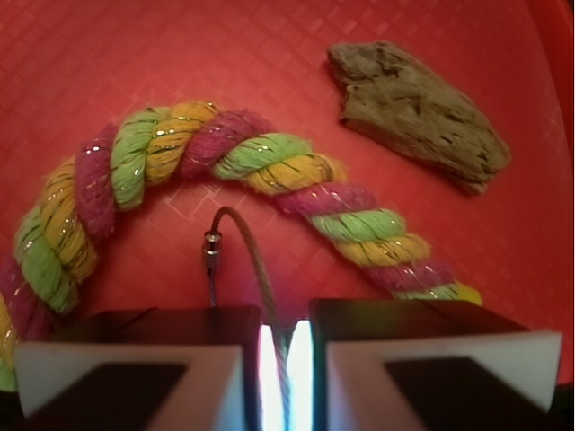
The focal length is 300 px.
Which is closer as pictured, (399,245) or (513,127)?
(399,245)

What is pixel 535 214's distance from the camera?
0.335ft

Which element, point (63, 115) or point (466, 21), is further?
point (466, 21)

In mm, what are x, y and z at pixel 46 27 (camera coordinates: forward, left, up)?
(77, 66, 56)

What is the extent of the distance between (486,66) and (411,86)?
0.051m

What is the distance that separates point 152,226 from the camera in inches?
3.11

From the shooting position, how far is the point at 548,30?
0.347ft

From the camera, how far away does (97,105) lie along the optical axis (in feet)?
0.257

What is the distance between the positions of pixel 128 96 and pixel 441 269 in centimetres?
9.9

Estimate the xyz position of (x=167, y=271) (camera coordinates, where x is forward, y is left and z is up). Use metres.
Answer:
(0.079, 0.028, -0.014)

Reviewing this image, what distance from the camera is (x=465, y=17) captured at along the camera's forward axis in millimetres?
101

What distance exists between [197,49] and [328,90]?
0.133 feet

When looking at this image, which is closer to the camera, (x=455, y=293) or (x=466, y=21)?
(x=455, y=293)

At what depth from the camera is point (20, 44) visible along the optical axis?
0.075m

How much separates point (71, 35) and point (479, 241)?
0.143 meters

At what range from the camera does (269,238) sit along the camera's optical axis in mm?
84

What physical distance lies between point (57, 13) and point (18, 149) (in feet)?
0.138

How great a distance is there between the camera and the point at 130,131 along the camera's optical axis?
0.065m

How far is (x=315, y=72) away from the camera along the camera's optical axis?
89 mm

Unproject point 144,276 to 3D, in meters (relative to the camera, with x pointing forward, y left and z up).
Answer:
(0.078, 0.034, -0.015)

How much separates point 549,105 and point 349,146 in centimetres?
9.3
